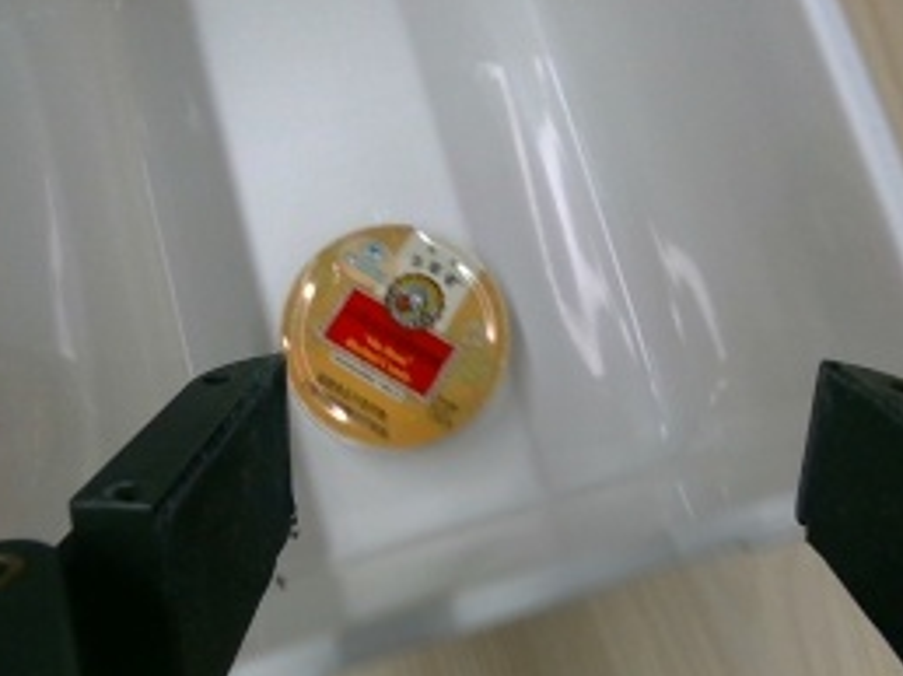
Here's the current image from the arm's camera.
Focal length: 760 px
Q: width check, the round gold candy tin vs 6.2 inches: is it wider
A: No
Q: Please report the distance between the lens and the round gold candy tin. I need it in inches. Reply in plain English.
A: The round gold candy tin is at a depth of 9.6 inches.
